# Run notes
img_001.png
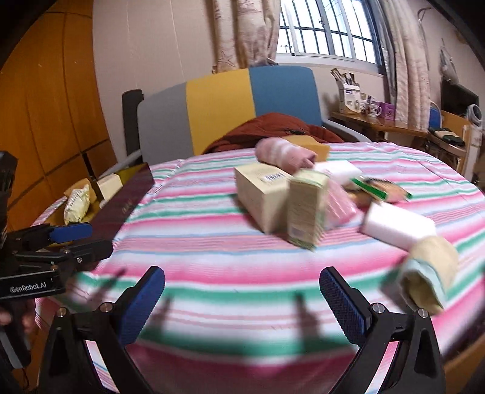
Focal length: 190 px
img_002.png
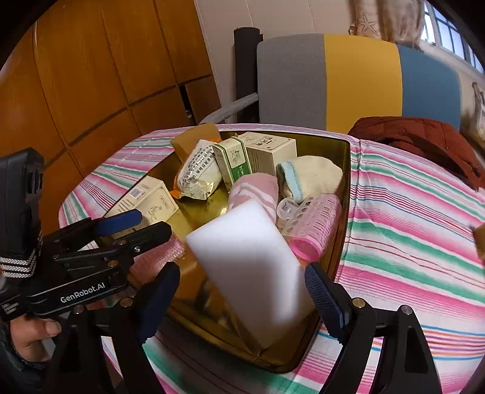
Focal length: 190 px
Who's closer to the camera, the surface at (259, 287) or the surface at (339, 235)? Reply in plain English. The nearer one is the surface at (259, 287).
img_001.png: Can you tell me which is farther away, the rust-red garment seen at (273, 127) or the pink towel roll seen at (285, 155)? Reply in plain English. That would be the rust-red garment.
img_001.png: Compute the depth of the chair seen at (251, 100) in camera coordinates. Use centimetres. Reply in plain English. About 88.1 centimeters from the camera.
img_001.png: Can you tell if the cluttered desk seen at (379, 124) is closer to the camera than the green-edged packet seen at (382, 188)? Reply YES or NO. NO.
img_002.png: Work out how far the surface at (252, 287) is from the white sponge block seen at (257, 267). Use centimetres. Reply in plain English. Somewhere around 1.4 centimeters.
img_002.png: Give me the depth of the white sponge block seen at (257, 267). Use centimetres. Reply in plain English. Close to 11.9 centimeters.
